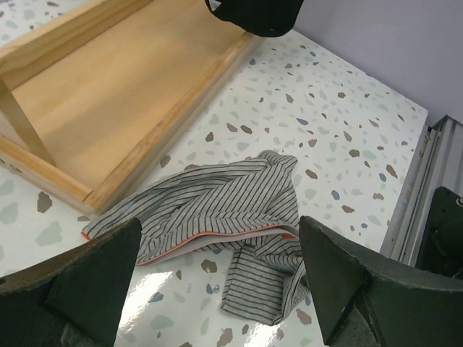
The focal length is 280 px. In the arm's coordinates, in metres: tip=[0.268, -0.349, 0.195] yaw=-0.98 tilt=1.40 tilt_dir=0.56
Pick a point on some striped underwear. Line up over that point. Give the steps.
Striped underwear: pixel (243, 202)
Spot straight below the gripper: (193, 287)
Error right in the picture ≈ 0.050 m
Error up in the picture ≈ 0.093 m
Picture right, in the arm's axes = (cos(yaw), sin(yaw)) = (cos(-0.98), sin(-0.98)) = (0.557, -0.830)
Picture up, in the arm's axes = (-sin(yaw), cos(yaw)) = (0.830, 0.557)
Move = error right · picture right + error up · picture up = 0.050 · (0.557, -0.830) + 0.093 · (0.830, 0.557) = (0.105, 0.010) m
Goal = tip + move = (0.268, -0.349) + (0.105, 0.010) = (0.373, -0.339) m
Length of the move = √(0.105² + 0.010²) = 0.105 m
Lined up already (within 0.02 m)? 0.105 ≥ 0.02, so no
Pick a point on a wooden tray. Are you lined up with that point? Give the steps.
Wooden tray: pixel (103, 86)
Spot straight below the gripper: (193, 287)
Error right in the picture ≈ -0.154 m
Error up in the picture ≈ 0.273 m
Picture right, in the arm's axes = (cos(yaw), sin(yaw)) = (cos(-0.98), sin(-0.98)) = (0.557, -0.830)
Picture up, in the arm's axes = (-sin(yaw), cos(yaw)) = (0.830, 0.557)
Move = error right · picture right + error up · picture up = -0.154 · (0.557, -0.830) + 0.273 · (0.830, 0.557) = (0.141, 0.280) m
Goal = tip + move = (0.268, -0.349) + (0.141, 0.280) = (0.409, -0.069) m
Length of the move = √(0.141² + 0.280²) = 0.313 m
Lined up (within 0.02 m)? 0.313 ≥ 0.02, so no
